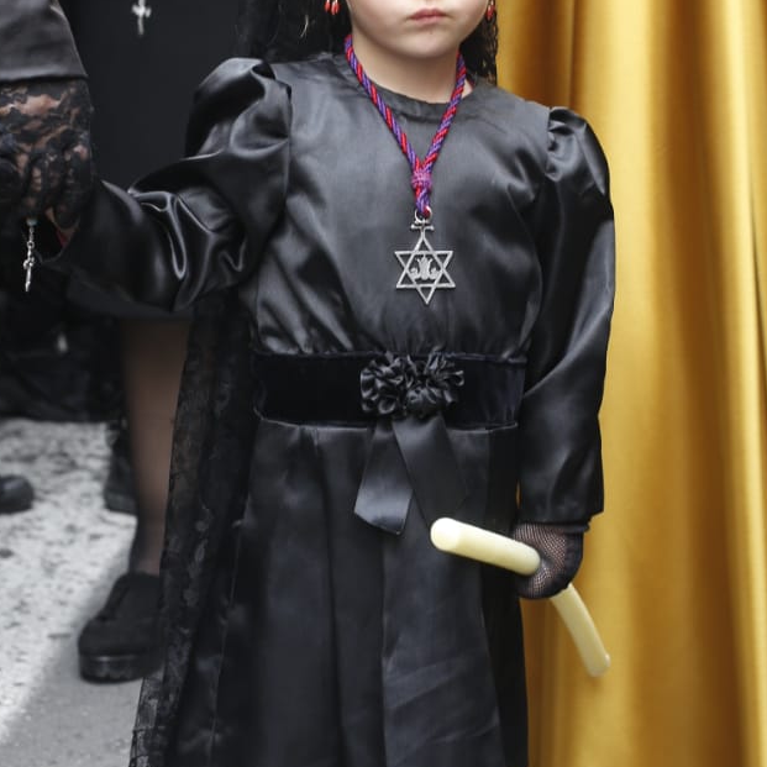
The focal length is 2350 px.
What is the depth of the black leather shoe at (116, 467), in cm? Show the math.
Edges: (121, 417), (129, 516)
Physical size across the line of sight: about 20.1 cm
Size in the image = sqrt((129 - 121)^2 + (516 - 417)^2) = 99 px
Depth = focal length * physical size / size in the image = 2350 * 20.1 / 99 = 477.1 cm
